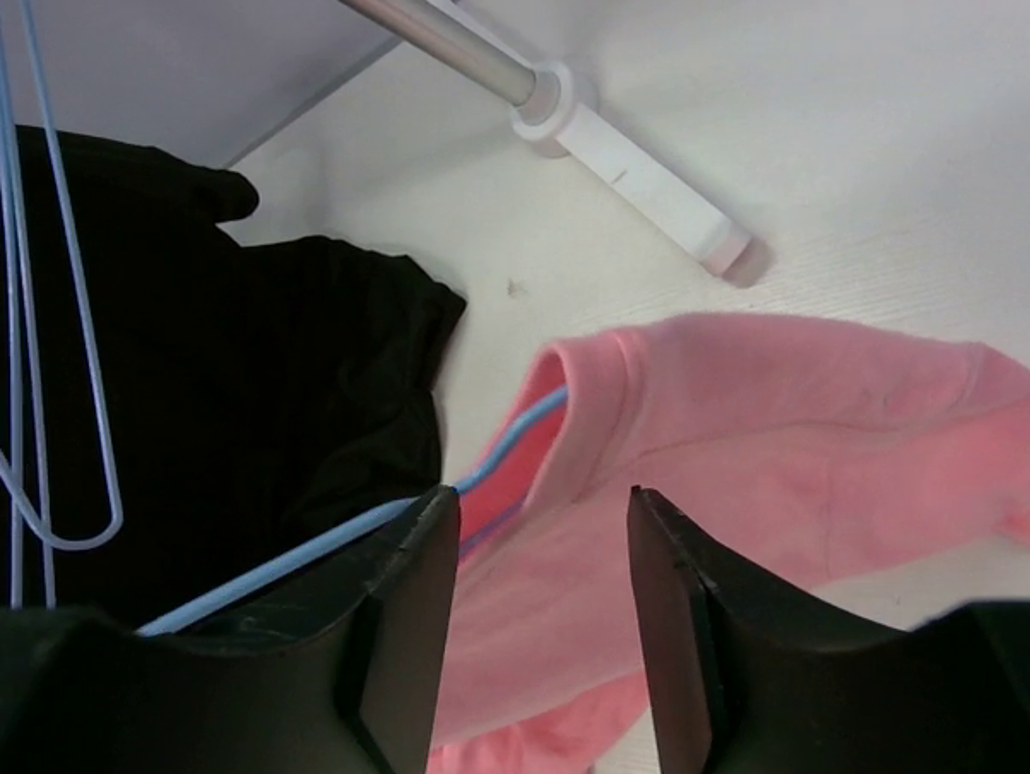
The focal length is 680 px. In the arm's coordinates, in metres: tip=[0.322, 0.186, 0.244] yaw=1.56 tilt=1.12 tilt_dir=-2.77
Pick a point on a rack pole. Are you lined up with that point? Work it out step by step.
Rack pole: at (442, 35)
Spot straight below the gripper: (577, 502)
Error right in the image ≈ -0.162 m
Error up in the image ≈ 0.257 m
Image right, in the arm's axes = (cos(yaw), sin(yaw)) = (cos(1.56), sin(1.56)) = (0.011, 1.000)
Image up, in the arm's axes = (-sin(yaw), cos(yaw)) = (-1.000, 0.011)
Move = error right × image right + error up × image up = -0.162 × (0.011, 1.000) + 0.257 × (-1.000, 0.011) = (-0.259, -0.159) m
Target = tip + move = (0.322, 0.186) + (-0.259, -0.159) = (0.063, 0.027) m
Distance to move = √((-0.259)² + (-0.159)²) = 0.304 m
Lined up (within 0.02 m)? 0.304 ≥ 0.02, so no
